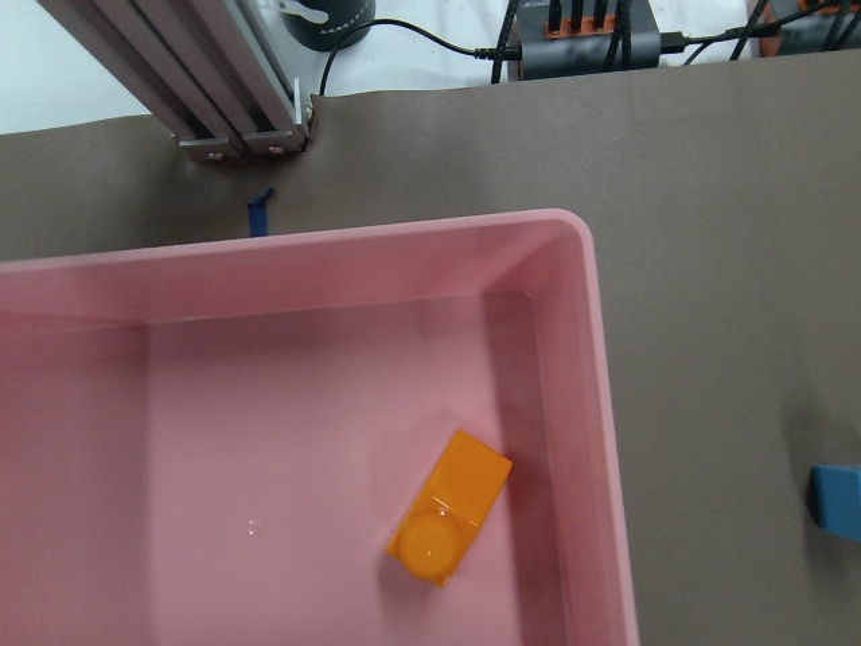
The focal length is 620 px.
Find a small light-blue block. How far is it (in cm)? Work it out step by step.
Position in the image: (836, 481)
Opposite edges: (836, 466), (836, 533)
Size in pixels = 533 - 466 = 67 px
Physical size ≈ 3.1 cm
Distance = focal length × physical size / size in pixels = 620 × 3.1 / 67 = 28.7 cm
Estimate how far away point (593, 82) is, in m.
0.345
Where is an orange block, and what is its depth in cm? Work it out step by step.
Position in the image: (437, 530)
Opposite edges: (419, 491), (479, 527)
Size in pixels = √((479 - 419)² + (527 - 491)²) = 70 px
Physical size ≈ 3.1 cm
Distance = focal length × physical size / size in pixels = 620 × 3.1 / 70 = 27.5 cm
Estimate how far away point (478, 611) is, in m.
0.306
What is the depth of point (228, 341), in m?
0.332
